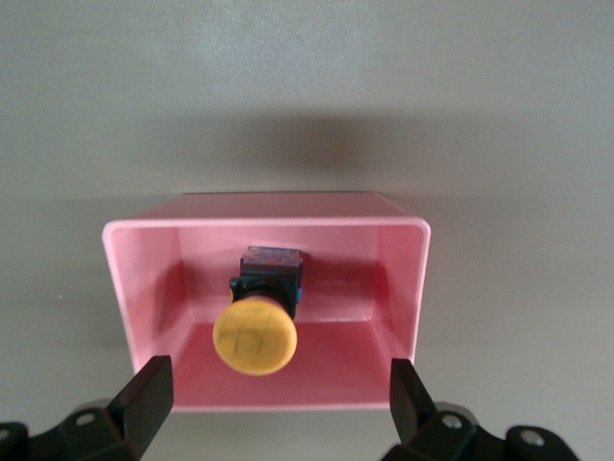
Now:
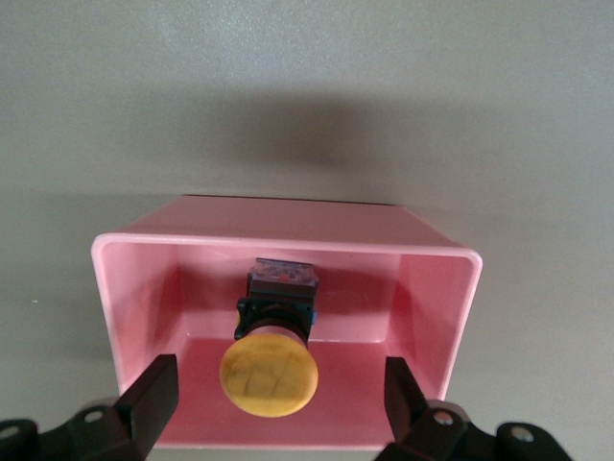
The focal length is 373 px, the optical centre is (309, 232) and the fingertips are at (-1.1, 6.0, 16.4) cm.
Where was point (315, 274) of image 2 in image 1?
[300, 257]
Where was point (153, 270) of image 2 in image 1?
[158, 257]
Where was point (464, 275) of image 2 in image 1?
[417, 242]
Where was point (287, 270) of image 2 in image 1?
[275, 255]
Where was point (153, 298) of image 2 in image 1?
[158, 282]
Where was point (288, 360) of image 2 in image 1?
[268, 320]
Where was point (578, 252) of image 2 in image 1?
[543, 225]
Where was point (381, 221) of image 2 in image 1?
[350, 203]
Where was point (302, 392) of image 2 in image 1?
[283, 349]
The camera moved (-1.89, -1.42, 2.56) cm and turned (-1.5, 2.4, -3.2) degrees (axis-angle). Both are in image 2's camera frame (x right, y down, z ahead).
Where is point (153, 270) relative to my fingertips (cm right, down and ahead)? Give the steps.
In image 1: (158, 257)
Lens distortion: small
With the camera's turn undone = (158, 257) rotated by (1.5, -2.4, 3.2) degrees = (139, 239)
Disparity in y = 239 − 270 = -31 px
Pixels from centre = 239 − 232 = 7 px
Depth = (focal length × move down − pixels from centre × move ahead) ÷ disparity = (373 × (-1.42) − 7 × 2.56) ÷ (-31) = (-529.66 − 17.92) ÷ (-31) = -547.58 ÷ (-31) = 17.7 cm
Right of the camera = (x − centre x) × depth ÷ focal length = (153 − 309) × 17.7 ÷ 373 = -7.4 cm
Down from the camera = (y − centre y) × depth ÷ focal length = (270 − 232) × 17.7 ÷ 373 = 1.8 cm
Offset = (right, down, depth) − fingertips = (-7.4, 1.8, 17.7) − (-1.1, 6.0, 16.4) = (-6.3, -4.2, 1.3) cm
Between the fingers? no
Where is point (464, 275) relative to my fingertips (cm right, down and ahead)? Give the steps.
In image 1: (417, 242)
Lens distortion: small
With the camera's turn undone = (417, 242) rotated by (1.5, -2.4, 3.2) degrees = (400, 238)
Disparity in x = 400 − 464 = -64 px
Pixels from centre = 400 − 309 = 91 px
Depth = (focal length × move right − pixels from centre × move ahead) ÷ disparity = (373 × (-1.89) − 91 × 2.56) ÷ (-64) = (-704.97 − 232.96) ÷ (-64) = -937.93 ÷ (-64) = 14.7 cm
Right of the camera = (x − centre x) × depth ÷ focal length = (464 − 309) × 14.7 ÷ 373 = 6.1 cm
Down from the camera = (y − centre y) × depth ÷ focal length = (275 − 232) × 14.7 ÷ 373 = 1.7 cm
Offset = (right, down, depth) − fingertips = (6.1, 1.7, 14.7) − (-1.1, 6.0, 16.4) = (7.2, -4.3, -1.7) cm
Between the fingers? no
